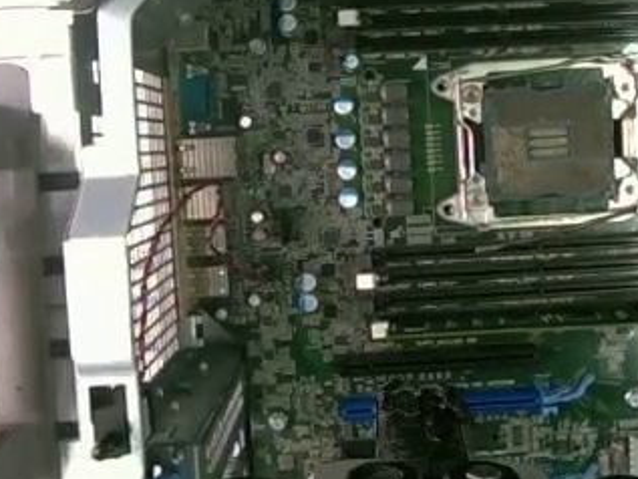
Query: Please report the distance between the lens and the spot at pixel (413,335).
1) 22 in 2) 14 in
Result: 2
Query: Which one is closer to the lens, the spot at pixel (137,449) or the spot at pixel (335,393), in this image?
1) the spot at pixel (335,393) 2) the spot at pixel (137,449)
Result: 2
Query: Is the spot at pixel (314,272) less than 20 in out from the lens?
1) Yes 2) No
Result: 1
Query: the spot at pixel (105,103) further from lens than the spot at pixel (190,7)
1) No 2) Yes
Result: 1
